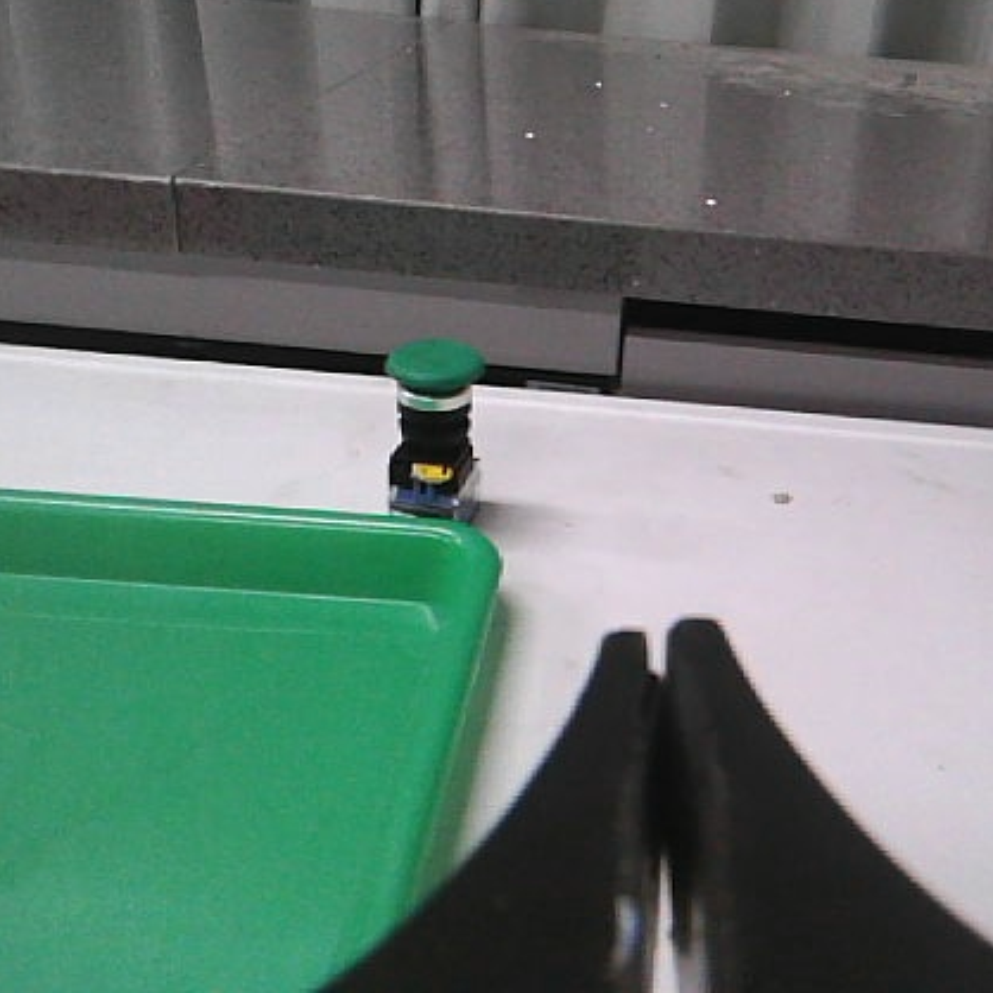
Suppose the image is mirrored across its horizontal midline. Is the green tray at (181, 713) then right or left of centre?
left
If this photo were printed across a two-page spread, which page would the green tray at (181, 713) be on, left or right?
left
